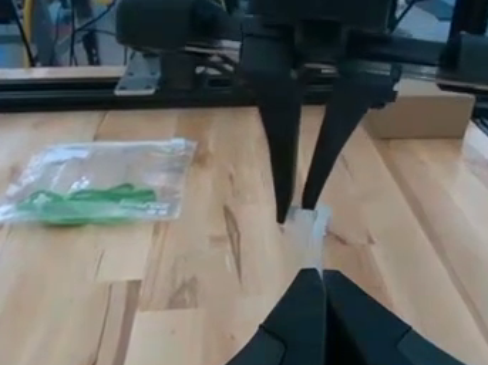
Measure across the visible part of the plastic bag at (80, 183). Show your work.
Real size ≈ 16.2 cm
Edge pixels: (8, 187), (183, 178)
Apparent size = √((183 - 8)² + (187 - 178)²) = 175 px
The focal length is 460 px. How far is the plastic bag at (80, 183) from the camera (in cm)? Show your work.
Distance from the camera = focal length · real size / apparent size = 460 · 16.2 / 175 = 42.6 cm
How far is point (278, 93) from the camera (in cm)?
21.5
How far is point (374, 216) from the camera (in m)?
0.400
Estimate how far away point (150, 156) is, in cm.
48.0
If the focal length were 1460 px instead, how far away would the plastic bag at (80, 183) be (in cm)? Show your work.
Distance from the camera = focal length · real size / apparent size = 1460 · 16.2 / 175 = 135.2 cm
